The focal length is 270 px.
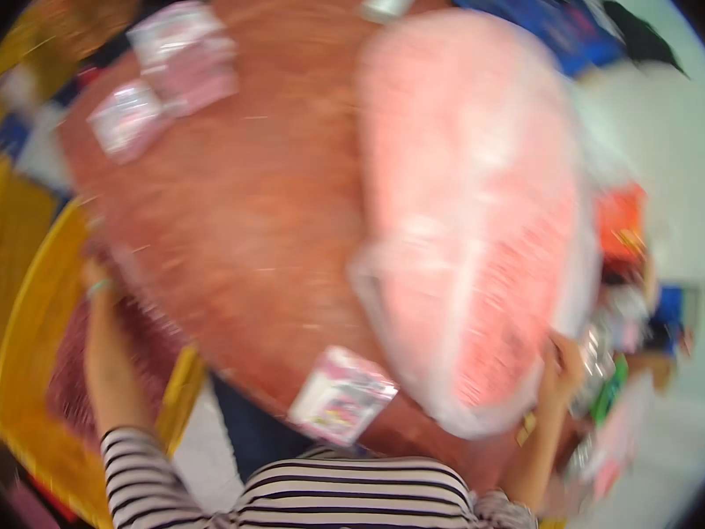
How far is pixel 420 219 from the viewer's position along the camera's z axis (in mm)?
234

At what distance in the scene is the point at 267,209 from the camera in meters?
0.277

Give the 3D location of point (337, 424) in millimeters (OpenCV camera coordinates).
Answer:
(-17, 186, 275)

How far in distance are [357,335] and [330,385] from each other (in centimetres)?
6.5

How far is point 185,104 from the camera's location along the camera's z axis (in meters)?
0.239

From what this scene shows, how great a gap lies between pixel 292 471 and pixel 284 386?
10.3 cm

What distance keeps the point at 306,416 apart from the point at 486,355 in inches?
10.09

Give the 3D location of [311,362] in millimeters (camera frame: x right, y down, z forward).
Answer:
(-47, 111, 291)

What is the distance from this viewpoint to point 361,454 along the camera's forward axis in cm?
30.5

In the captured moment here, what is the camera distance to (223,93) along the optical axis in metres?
0.256

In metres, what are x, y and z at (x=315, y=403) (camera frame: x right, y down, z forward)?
(-0.041, 0.156, 0.273)

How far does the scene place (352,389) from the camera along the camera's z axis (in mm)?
287

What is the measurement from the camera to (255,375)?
0.274 m

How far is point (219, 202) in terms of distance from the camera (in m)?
0.264

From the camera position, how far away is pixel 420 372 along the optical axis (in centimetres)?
27.3
